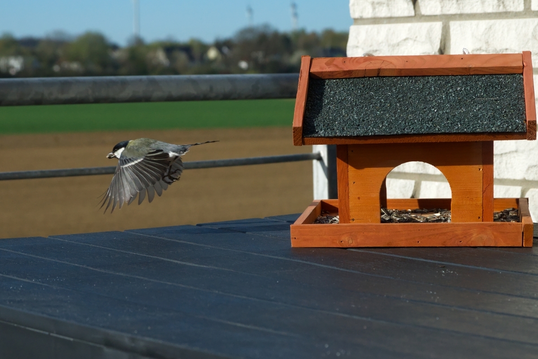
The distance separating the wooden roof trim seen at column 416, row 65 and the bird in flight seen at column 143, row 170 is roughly 40 cm.
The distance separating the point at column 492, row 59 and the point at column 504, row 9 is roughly 35 cm.
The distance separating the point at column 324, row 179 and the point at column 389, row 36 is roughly 27 cm.
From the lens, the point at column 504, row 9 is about 153 cm away.
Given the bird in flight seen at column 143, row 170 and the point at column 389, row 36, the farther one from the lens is the point at column 389, row 36.
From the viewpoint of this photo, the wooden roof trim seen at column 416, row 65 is 122 cm away.
